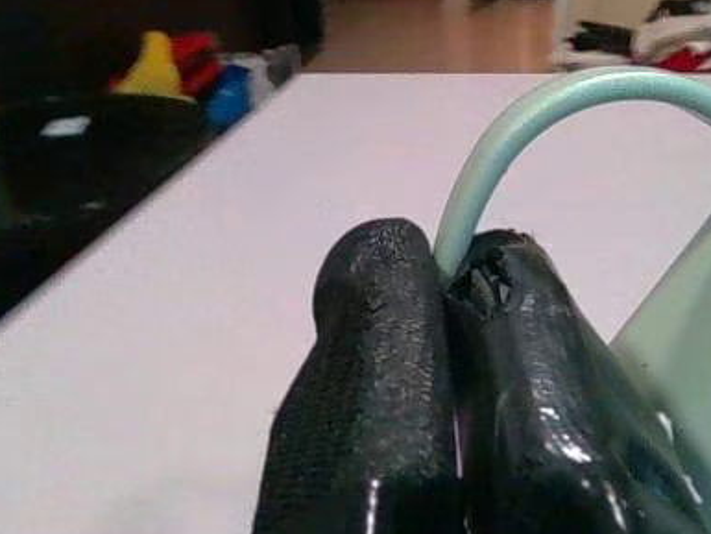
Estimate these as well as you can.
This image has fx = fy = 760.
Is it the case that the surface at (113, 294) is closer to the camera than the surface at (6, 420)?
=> No.
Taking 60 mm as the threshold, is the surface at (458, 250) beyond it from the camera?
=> Yes.
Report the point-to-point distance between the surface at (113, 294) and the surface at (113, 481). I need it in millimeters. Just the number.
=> 161
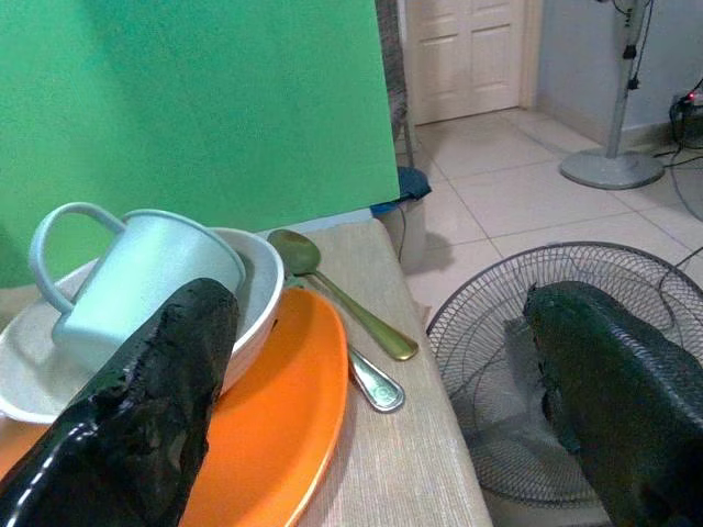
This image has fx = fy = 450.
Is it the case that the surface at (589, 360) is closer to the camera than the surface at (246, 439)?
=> Yes.
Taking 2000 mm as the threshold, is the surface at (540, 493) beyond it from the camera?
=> No.
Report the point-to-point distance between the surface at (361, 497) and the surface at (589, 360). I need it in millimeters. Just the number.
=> 178
